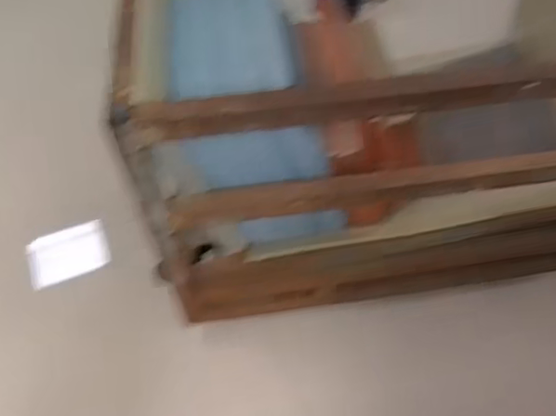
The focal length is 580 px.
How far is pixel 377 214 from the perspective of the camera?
4.588 ft

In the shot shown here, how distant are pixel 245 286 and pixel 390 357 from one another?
20.80 inches

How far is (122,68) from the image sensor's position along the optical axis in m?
1.072

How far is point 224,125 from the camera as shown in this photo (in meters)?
1.080

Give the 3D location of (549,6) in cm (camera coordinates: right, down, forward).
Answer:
(72.1, -53.5, 148.3)

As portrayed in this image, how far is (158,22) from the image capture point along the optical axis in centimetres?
121.2

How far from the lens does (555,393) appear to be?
4.918 ft

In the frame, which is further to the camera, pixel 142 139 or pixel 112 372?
pixel 112 372

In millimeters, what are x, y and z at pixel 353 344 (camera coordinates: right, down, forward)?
(223, 401, 1669)

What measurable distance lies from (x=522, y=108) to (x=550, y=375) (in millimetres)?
759

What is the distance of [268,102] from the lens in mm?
1081

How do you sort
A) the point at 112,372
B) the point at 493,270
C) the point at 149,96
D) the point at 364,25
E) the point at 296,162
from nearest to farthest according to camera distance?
the point at 149,96
the point at 296,162
the point at 364,25
the point at 112,372
the point at 493,270

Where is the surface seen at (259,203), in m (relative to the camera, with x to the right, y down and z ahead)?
(-0.032, -0.007, 1.161)

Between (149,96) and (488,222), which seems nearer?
(149,96)

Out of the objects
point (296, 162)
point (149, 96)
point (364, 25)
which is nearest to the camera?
point (149, 96)

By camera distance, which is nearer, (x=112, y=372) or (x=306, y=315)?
(x=112, y=372)

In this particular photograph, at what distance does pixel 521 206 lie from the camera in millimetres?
1494

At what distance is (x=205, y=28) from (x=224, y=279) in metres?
0.548

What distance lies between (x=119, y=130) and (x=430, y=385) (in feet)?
3.577

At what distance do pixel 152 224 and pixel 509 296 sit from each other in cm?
104.7

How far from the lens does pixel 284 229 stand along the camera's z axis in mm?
1369

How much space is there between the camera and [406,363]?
162.7 centimetres

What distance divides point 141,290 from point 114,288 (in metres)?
0.064
